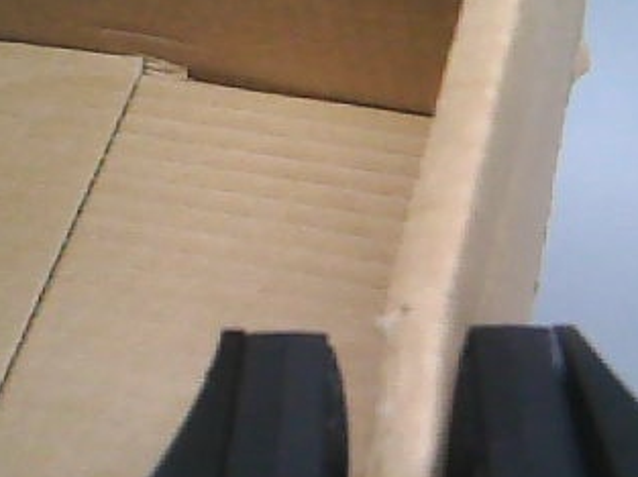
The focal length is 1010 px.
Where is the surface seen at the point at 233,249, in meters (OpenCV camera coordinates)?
(-0.027, 0.003, 0.328)

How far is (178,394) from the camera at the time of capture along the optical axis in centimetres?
30.8

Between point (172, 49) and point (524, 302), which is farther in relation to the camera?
point (172, 49)

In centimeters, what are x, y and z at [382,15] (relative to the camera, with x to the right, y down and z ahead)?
(1.9, -6.6, 29.5)

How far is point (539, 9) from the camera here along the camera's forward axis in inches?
4.70

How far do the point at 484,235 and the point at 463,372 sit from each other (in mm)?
17

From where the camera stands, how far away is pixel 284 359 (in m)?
0.093

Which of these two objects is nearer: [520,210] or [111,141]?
[520,210]

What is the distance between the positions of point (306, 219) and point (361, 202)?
1.9 centimetres

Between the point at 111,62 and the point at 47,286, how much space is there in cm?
8.4

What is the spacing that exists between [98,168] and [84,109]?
0.025 m

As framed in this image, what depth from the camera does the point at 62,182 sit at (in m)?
0.348

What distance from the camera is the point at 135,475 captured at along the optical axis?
11.84 inches

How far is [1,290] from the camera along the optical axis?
1.091 ft

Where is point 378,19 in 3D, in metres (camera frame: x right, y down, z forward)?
(0.018, -0.066, 0.296)

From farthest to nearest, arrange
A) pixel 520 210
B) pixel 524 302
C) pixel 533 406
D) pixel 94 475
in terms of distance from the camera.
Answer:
pixel 94 475 > pixel 524 302 > pixel 520 210 > pixel 533 406

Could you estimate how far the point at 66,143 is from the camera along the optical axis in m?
0.355

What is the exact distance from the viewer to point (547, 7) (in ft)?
0.425

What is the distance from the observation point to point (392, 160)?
1.103 ft

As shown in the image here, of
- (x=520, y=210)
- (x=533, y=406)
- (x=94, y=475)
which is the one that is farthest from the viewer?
(x=94, y=475)

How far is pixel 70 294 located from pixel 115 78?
0.265 ft

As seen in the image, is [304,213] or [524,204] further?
[304,213]
